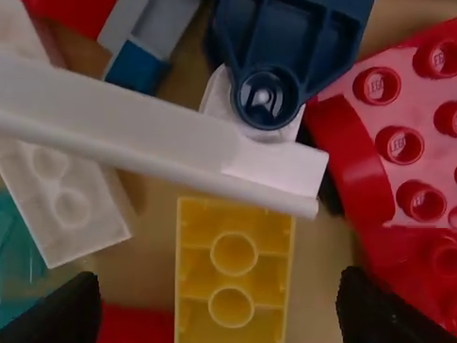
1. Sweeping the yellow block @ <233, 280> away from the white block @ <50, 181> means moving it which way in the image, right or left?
right
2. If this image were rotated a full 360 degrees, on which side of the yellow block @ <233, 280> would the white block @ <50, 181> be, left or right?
left
